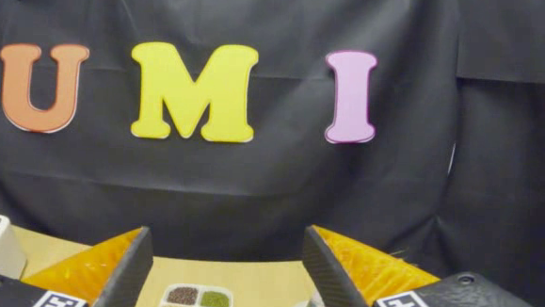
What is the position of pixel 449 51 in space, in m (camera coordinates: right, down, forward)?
(0.568, -0.329, 0.779)

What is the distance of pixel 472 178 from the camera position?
0.794 meters

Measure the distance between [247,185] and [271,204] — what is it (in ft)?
0.317

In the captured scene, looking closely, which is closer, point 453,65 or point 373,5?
point 373,5

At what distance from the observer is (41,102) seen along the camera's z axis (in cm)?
63.3

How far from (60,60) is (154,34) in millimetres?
276

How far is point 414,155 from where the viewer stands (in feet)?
2.829

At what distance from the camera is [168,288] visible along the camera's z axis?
0.578m

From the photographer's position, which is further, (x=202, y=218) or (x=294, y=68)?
(x=202, y=218)

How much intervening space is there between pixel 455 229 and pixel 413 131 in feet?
1.365

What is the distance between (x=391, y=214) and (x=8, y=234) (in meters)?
1.030

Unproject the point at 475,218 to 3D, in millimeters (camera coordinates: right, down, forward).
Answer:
(634, 268, 765)

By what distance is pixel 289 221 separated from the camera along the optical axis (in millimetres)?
865

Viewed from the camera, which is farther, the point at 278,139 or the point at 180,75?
the point at 278,139

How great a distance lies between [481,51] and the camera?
70.3 centimetres

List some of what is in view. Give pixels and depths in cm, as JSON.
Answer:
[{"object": "divided dish", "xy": [196, 306], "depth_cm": 54.2}]

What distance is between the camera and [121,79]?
66.7 cm

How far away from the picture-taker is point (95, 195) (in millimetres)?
738
